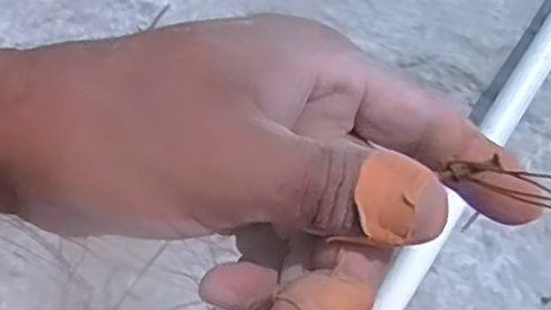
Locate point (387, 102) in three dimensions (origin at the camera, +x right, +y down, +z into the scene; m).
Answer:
(0.031, -0.015, 0.204)

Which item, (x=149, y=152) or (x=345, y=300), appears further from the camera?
(x=345, y=300)

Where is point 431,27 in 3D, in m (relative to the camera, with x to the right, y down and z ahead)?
(0.146, -0.122, 0.683)

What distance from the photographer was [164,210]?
0.564 ft

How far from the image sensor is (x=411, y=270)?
0.595 meters

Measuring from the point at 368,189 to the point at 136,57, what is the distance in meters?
0.071

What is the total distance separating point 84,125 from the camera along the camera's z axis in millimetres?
169

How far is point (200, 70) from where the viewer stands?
176 millimetres

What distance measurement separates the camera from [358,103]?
20.2cm

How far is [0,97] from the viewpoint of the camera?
173mm

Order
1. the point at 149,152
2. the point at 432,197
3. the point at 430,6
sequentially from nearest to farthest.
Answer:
the point at 149,152 → the point at 432,197 → the point at 430,6

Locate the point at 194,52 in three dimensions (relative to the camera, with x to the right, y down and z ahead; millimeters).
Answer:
(-21, -27, 178)

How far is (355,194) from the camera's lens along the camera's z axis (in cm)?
19.0

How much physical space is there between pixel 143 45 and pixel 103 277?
1.474ft

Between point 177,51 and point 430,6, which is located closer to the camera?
point 177,51

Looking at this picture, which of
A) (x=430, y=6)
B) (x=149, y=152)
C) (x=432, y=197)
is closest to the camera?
(x=149, y=152)

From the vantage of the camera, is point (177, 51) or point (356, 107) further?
point (356, 107)

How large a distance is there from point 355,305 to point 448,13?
54.1 centimetres

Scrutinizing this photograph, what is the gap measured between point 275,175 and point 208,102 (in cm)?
2.5

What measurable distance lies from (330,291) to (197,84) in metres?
0.067

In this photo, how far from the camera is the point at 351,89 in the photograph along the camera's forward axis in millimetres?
198

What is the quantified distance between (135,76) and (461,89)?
557 millimetres

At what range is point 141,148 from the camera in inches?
6.62
